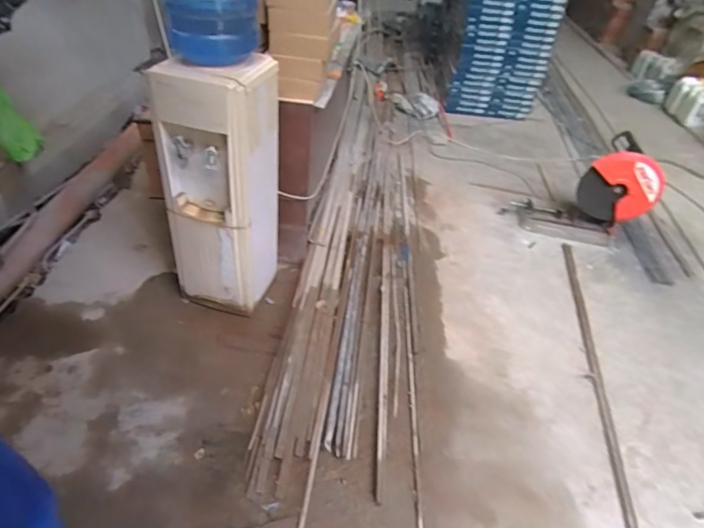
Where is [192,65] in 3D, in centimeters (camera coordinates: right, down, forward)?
(-47.2, -58.6, 132.8)

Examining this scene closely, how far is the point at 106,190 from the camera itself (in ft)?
8.409

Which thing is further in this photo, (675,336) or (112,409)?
(675,336)

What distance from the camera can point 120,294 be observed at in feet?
6.317

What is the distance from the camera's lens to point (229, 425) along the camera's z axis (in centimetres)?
148.9

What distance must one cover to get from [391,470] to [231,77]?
49.72 inches

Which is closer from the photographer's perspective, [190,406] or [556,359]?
[190,406]

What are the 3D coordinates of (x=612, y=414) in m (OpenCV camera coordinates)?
(0.909, 0.530, 1.703)

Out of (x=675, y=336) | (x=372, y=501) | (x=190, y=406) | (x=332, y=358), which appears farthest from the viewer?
(x=675, y=336)

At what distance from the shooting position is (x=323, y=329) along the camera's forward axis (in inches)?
71.11

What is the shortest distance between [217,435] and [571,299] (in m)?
1.631

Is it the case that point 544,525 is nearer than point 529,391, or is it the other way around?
point 544,525

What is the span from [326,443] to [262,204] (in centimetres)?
87.7

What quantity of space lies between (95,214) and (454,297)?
6.211 ft

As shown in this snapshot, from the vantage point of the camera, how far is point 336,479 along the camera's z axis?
1.391 metres

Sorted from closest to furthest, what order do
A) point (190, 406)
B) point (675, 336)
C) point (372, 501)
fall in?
point (372, 501) → point (190, 406) → point (675, 336)

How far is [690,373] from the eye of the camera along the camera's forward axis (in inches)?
73.78

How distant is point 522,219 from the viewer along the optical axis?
258.6cm

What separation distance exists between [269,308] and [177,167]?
691 mm

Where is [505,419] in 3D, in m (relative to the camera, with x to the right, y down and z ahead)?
(0.520, 0.535, 1.636)

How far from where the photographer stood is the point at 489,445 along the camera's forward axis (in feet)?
5.094

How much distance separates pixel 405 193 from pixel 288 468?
1766mm

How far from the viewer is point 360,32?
262.5 centimetres
